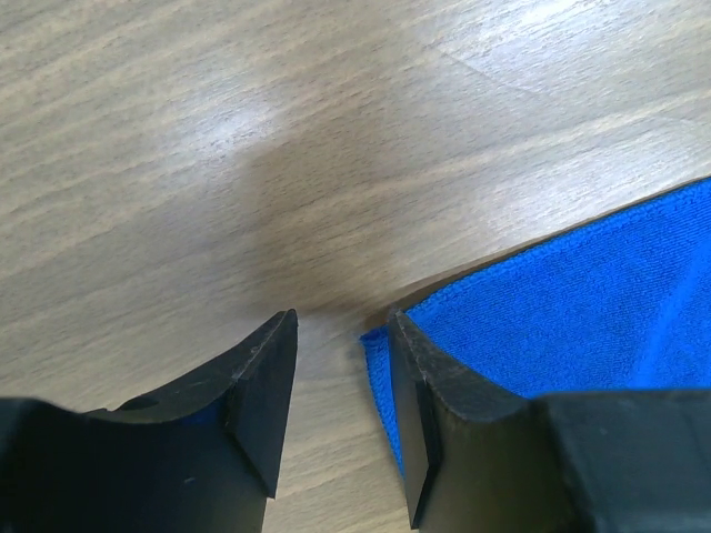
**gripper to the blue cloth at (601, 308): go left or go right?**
right

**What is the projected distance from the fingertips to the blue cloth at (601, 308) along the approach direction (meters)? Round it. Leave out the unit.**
0.02

